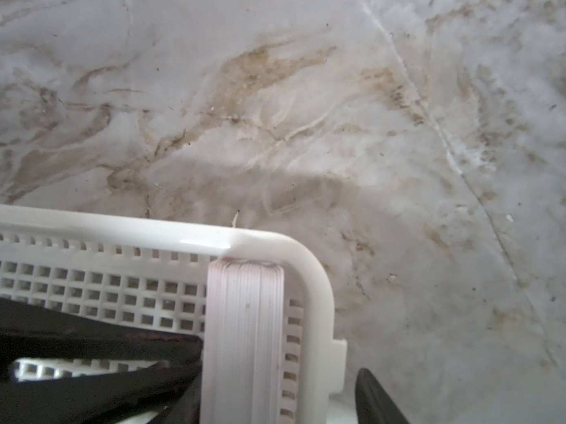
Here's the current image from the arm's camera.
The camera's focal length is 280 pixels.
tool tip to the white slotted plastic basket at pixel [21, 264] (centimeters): 13.7
